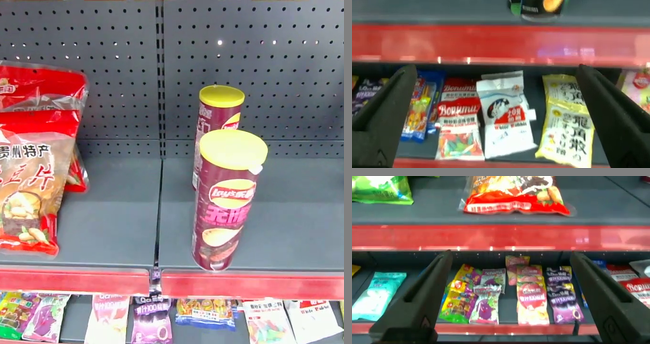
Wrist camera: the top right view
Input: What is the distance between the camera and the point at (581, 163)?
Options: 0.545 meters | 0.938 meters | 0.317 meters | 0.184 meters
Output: 0.545 meters
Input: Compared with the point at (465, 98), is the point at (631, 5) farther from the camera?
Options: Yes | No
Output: No
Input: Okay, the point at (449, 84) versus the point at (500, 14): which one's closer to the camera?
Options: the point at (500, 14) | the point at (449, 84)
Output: the point at (500, 14)
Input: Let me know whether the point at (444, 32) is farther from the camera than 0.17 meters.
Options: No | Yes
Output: Yes
